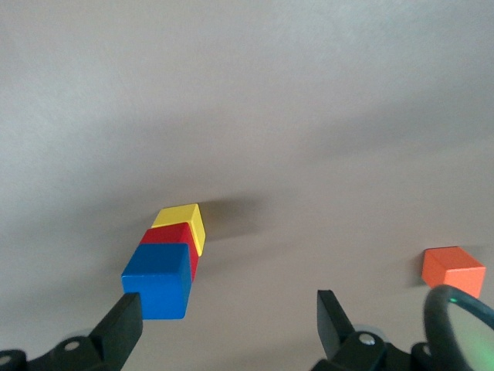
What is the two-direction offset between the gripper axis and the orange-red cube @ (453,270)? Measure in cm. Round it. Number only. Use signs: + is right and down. [27, 7]
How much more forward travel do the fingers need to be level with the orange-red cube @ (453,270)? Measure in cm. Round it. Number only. 20
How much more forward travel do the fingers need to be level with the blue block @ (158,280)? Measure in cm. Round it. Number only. 9
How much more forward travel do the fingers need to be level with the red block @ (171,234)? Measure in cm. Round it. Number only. 15
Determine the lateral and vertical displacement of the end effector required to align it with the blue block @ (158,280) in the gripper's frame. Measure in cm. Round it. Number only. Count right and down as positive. [-6, 3]
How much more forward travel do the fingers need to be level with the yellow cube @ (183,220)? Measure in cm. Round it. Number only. 18
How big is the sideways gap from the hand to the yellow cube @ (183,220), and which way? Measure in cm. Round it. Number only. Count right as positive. -6
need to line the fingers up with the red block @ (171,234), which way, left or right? left
